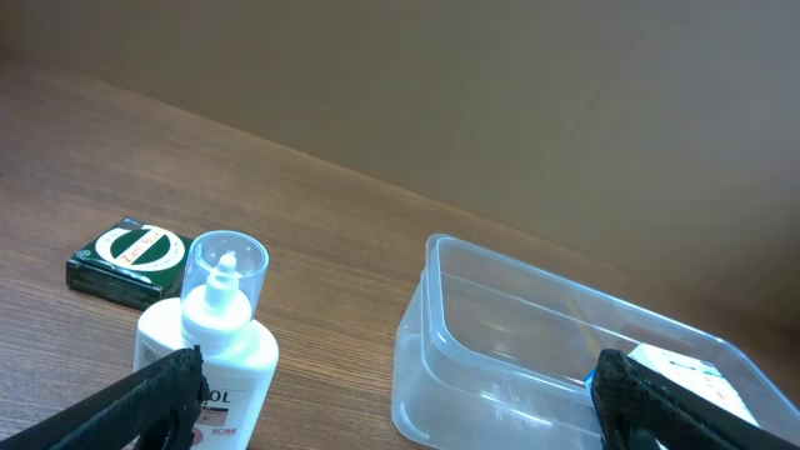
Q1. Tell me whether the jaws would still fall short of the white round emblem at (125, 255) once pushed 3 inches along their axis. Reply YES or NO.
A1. YES

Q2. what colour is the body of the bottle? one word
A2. white

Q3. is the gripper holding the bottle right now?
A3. no, it's standing on the table

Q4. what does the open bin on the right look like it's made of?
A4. clear plastic

